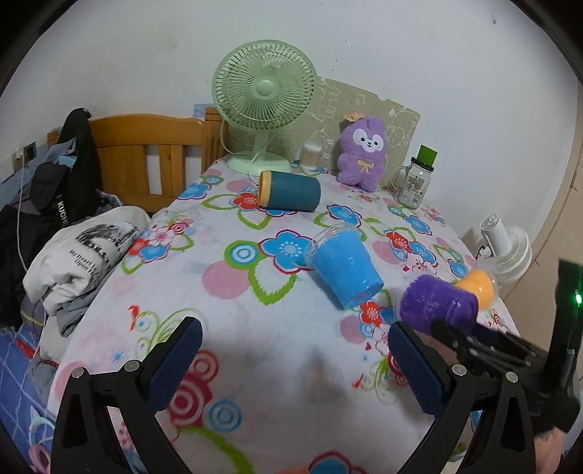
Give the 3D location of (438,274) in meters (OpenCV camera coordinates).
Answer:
(0.267, 0.037, 0.348)

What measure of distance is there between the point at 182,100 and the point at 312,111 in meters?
0.40

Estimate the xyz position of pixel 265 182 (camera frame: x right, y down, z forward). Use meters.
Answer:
(-0.046, -0.119, 0.357)

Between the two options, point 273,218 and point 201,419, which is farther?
point 273,218

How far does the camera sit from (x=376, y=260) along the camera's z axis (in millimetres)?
340

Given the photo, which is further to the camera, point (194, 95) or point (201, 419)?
point (194, 95)

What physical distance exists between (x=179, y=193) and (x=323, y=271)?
0.65m

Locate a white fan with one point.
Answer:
[505,253]

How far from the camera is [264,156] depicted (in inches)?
21.44

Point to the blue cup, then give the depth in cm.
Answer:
[344, 268], 23.2 cm

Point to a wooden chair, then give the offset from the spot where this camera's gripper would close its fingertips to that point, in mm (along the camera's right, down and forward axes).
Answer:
(146, 153), offset (-510, -384, 465)

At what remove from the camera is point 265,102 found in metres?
0.37

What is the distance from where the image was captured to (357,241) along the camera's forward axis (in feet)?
0.82

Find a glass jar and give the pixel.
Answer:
(415, 181)

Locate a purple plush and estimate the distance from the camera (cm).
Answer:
(361,151), 53.4 cm

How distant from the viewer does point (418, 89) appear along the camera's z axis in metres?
0.47

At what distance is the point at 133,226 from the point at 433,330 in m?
0.62

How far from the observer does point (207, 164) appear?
61.1 cm

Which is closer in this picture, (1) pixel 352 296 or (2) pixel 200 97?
(1) pixel 352 296

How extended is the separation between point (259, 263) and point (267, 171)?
0.572 ft

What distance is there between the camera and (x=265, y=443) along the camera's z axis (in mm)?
126

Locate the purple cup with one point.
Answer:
[437, 306]

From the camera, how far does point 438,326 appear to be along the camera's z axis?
0.16 m
